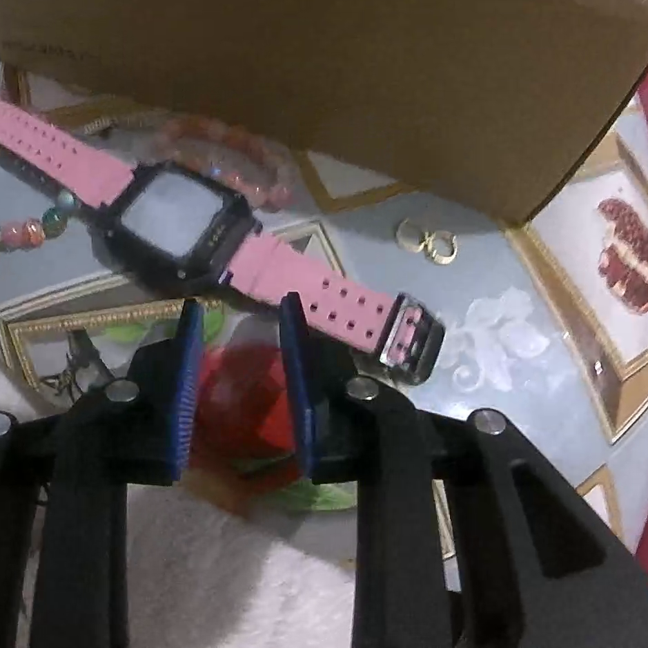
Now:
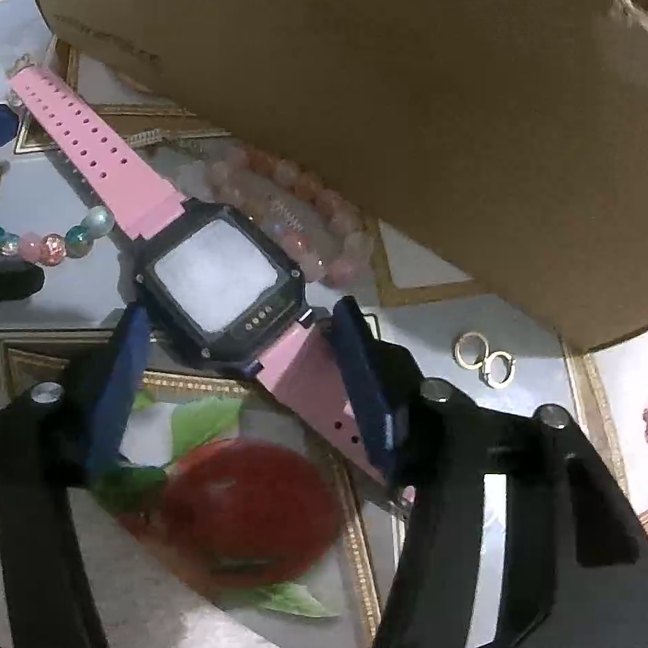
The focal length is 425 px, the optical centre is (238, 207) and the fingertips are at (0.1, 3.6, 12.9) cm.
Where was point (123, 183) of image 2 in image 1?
[78, 168]
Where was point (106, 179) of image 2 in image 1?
[63, 169]
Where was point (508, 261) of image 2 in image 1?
[424, 160]
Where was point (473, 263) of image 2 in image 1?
[395, 168]
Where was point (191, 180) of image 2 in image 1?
[140, 149]
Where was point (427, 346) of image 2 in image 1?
[372, 239]
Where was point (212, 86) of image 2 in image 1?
[144, 69]
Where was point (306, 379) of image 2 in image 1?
[272, 274]
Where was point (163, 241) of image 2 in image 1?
[122, 201]
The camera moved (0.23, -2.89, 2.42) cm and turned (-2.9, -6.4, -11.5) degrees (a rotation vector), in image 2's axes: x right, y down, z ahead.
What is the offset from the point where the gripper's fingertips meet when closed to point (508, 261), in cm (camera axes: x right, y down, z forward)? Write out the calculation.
Match in image 1: (424, 160)
Lens distortion: too large to triangulate
Estimated depth ≈ 11.3 cm
Right of the camera ≈ 8.5 cm
Down from the camera ≈ 1.7 cm
From the fingertips = (right, down, depth) − fingertips = (8.5, 1.7, 11.3) − (0.1, 3.6, 12.9) = (8.4, -1.9, -1.6) cm
Is that point where the fingertips would close? no
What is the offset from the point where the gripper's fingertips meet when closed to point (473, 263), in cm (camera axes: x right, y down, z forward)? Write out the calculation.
Match in image 1: (395, 168)
Lens distortion: too large to triangulate
Estimated depth ≈ 12.6 cm
Right of the camera ≈ 7.9 cm
Down from the camera ≈ 1.9 cm
From the fingertips = (right, down, depth) − fingertips = (7.9, 1.9, 12.6) − (0.1, 3.6, 12.9) = (7.8, -1.7, -0.3) cm
Is that point where the fingertips would close? no
